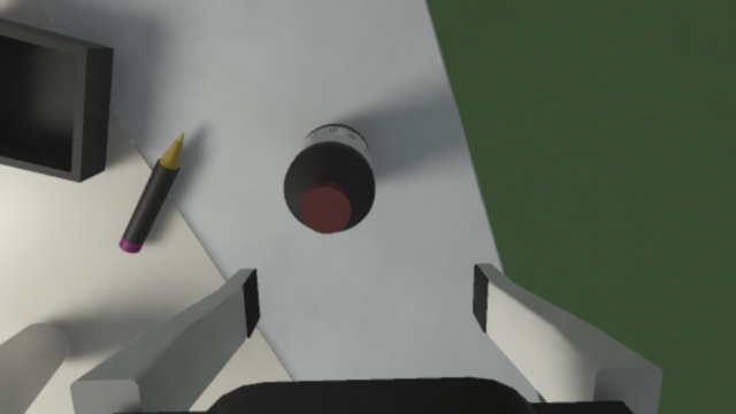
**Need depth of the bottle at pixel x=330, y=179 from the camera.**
26.8 cm

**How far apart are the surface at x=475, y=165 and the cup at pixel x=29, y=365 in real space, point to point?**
88.1 cm

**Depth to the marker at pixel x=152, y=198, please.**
36.6 cm

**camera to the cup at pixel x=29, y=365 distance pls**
38.0 cm

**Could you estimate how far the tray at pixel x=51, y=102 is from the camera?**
35.2 cm

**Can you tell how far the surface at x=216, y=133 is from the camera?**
36.9 cm

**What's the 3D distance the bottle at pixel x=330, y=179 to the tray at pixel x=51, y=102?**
25.9 cm

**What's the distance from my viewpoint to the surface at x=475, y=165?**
102.2 cm

